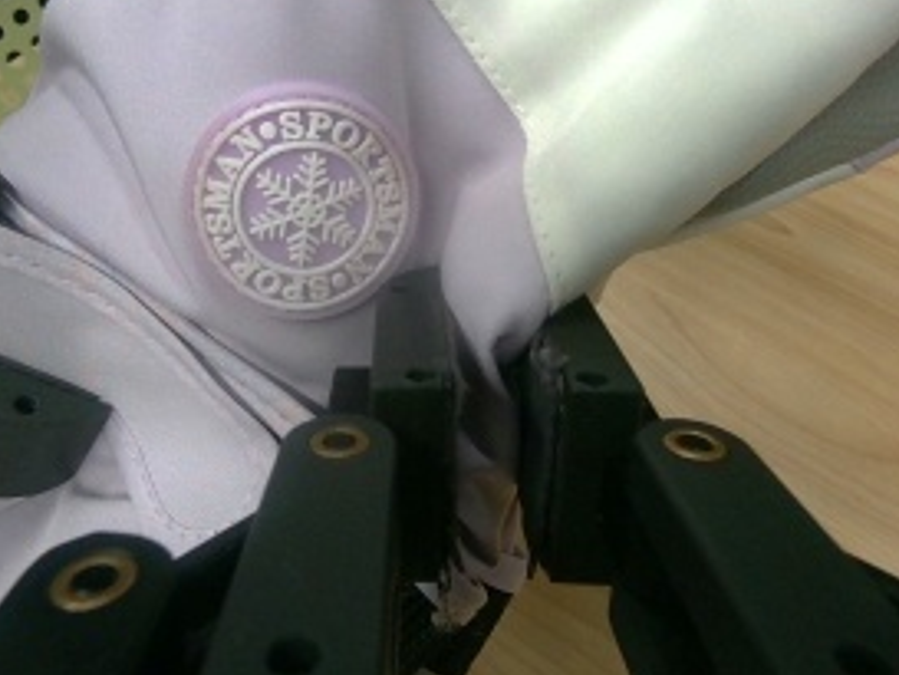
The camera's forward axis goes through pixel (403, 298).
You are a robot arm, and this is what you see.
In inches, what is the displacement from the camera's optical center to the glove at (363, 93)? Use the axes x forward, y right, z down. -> (3.3, -0.2, -1.0)
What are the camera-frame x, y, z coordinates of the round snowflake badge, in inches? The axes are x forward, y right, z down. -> (3.4, -0.5, -0.6)
